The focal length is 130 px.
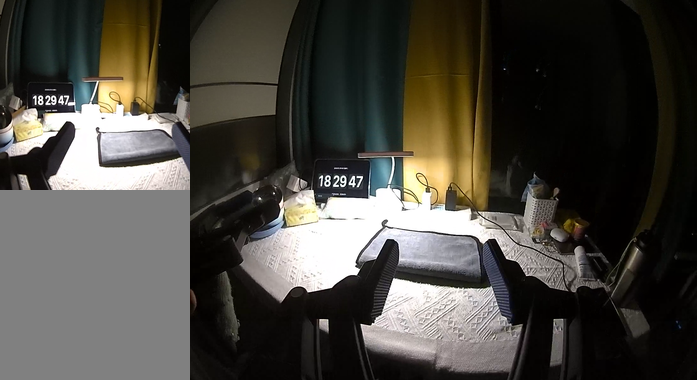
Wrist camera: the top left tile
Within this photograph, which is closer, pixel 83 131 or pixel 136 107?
pixel 83 131

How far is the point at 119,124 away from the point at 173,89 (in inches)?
15.91

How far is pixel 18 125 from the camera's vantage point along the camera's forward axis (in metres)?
0.426

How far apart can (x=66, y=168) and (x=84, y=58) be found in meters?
0.501

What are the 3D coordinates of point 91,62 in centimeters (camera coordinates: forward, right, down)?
(67.2, -1.9, -16.7)

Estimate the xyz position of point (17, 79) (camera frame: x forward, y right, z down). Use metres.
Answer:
(0.643, -0.439, -0.076)

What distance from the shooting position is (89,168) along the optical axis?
1.159 ft

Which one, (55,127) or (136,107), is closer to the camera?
(55,127)

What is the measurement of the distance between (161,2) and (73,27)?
465 mm

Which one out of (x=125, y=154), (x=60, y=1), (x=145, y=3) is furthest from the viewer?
(x=60, y=1)

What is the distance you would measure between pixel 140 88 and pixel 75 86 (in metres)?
0.346

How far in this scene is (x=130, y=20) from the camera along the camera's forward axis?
55.7 centimetres

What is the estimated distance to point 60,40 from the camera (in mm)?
658

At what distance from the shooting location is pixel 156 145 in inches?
16.74

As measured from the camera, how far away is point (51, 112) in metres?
0.631

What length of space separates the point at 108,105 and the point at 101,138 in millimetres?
258

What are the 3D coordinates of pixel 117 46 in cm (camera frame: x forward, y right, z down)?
(62.0, 10.5, -24.0)

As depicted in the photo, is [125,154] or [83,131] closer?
[125,154]

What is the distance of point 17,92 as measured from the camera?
645mm

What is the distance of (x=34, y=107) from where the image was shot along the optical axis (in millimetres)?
607

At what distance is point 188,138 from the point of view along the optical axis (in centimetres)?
7.4

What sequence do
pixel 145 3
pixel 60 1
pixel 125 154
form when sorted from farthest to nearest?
1. pixel 60 1
2. pixel 145 3
3. pixel 125 154

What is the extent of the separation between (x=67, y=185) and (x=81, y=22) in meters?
0.663
